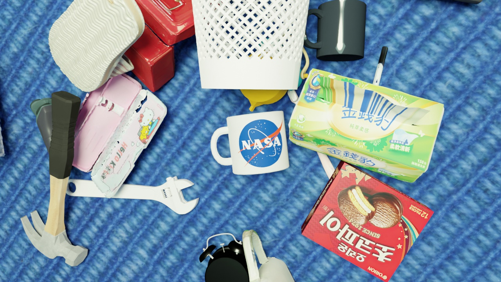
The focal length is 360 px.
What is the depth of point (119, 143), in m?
0.614
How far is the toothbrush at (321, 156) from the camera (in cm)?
59.5
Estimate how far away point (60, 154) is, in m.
0.617
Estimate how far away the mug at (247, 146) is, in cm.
57.4
